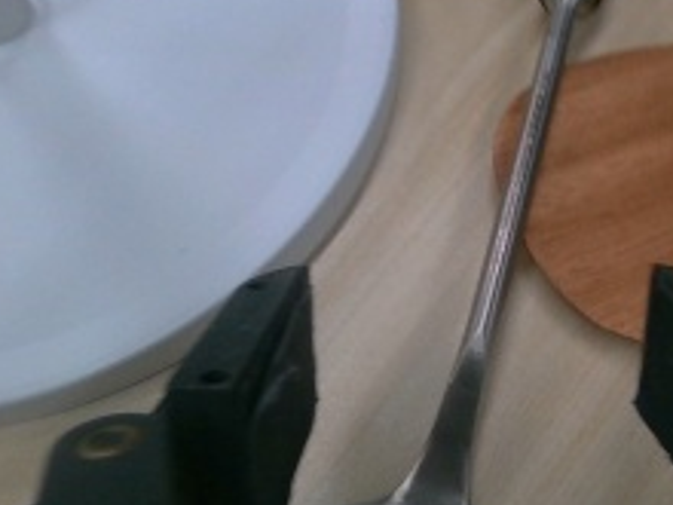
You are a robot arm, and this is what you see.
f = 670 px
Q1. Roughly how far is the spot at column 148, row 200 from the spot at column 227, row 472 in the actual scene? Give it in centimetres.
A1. 10.0 centimetres

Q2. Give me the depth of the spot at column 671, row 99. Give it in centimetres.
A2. 16.2 centimetres

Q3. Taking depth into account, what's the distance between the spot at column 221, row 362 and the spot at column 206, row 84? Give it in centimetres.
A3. 11.2 centimetres

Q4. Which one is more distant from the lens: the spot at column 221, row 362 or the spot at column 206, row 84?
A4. The spot at column 206, row 84

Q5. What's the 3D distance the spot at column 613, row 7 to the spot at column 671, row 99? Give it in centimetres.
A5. 3.8 centimetres

